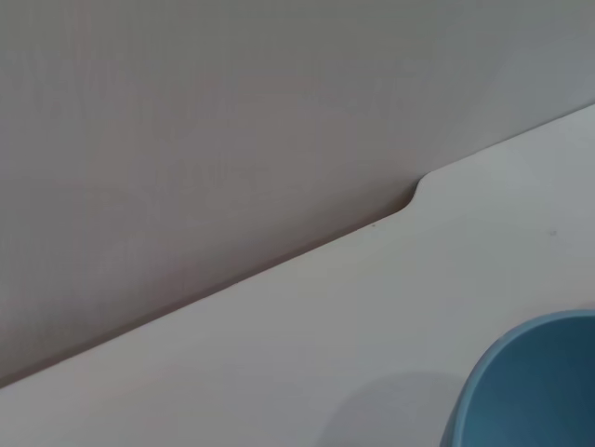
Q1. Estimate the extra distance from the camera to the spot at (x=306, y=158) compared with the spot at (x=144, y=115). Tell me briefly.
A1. Approximately 10 cm.

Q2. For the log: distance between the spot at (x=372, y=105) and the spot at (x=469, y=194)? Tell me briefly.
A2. Approximately 14 cm.

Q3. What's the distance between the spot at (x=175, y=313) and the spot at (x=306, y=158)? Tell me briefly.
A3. Looks like 13 cm.

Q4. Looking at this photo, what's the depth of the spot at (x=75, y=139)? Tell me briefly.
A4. It's roughly 26 cm from the lens.

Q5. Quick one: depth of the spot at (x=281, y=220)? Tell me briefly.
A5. That's 39 cm.

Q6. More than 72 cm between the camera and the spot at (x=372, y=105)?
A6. No

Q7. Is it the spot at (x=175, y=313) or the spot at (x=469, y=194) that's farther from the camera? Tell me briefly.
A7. Looks like the spot at (x=469, y=194).

